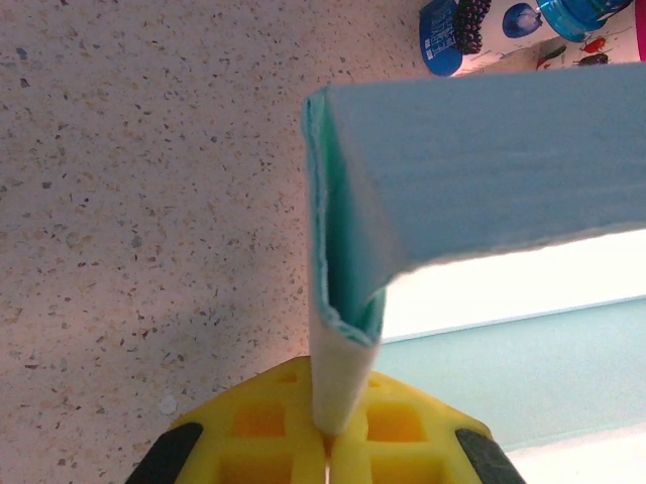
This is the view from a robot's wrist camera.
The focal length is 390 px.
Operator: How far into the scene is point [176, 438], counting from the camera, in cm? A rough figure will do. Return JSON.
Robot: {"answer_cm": 6}
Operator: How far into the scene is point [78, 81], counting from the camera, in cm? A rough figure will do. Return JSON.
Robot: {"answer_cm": 16}
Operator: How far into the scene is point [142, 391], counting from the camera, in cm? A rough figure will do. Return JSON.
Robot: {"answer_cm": 16}
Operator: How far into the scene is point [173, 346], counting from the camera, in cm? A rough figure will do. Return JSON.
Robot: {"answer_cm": 17}
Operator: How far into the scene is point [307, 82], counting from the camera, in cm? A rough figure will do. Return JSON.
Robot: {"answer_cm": 23}
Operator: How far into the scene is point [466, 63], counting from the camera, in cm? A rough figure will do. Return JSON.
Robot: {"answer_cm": 28}
